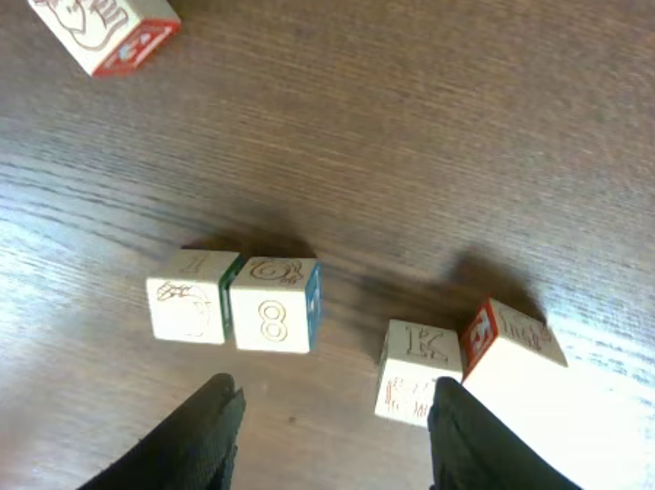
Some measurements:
So if I just push forward from here, do I pass within 0.03 m of the pale wooden cube at pixel (187,288)? True or false?

False

Does the direction the gripper faces take it within 0.05 m of the block at pixel (107,13)? True or false?

False

